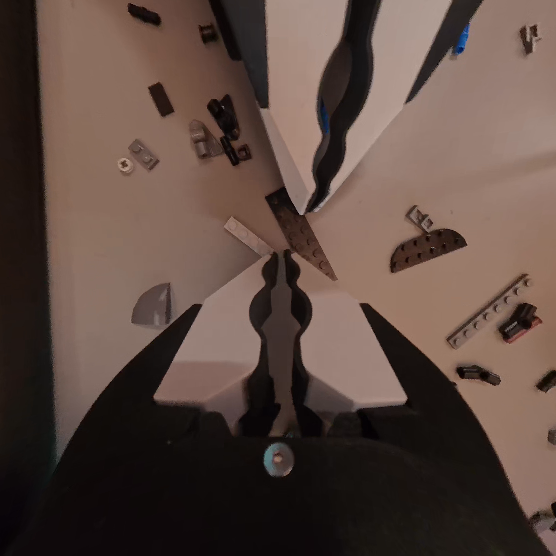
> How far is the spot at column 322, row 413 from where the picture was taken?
72 mm
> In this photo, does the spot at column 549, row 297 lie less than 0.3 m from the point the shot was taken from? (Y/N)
Y
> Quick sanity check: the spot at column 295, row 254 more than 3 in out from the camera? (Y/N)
Y
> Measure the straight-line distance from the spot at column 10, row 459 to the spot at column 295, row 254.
199 mm
